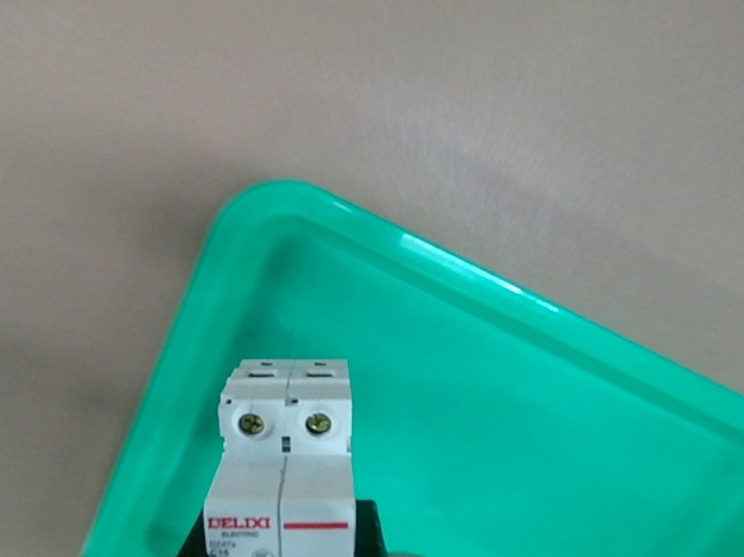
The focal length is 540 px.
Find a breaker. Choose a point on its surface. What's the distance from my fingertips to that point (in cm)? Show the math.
Where the fingertips would meet: pixel (287, 529), depth ≈ 16.4 cm
Breaker: pixel (281, 506), depth ≈ 12.4 cm
Ahead = object depth − fingertip depth = 12.4 − 16.4 = -4.0 cm
Right of the fingertips ≈ 0.1 cm
Down from the fingertips ≈ -2.0 cm
Total distance = √(ahead² + right² + down²) = √((-4.0)² + 0.1² + (-2.0)²) = 4.5 cm
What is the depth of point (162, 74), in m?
0.245
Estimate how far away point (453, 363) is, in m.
0.270
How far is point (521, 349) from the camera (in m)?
0.266
